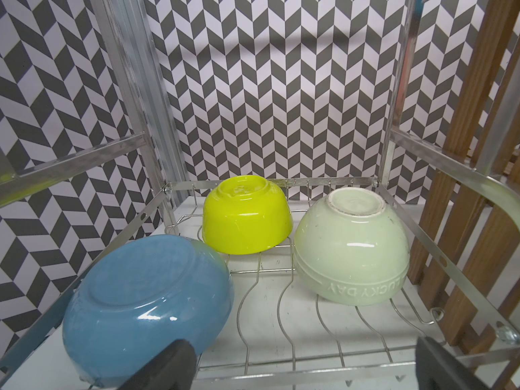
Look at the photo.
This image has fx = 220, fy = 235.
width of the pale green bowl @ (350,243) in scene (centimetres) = 10.3
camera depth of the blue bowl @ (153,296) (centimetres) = 15.9
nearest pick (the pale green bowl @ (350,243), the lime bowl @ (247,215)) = pale green bowl
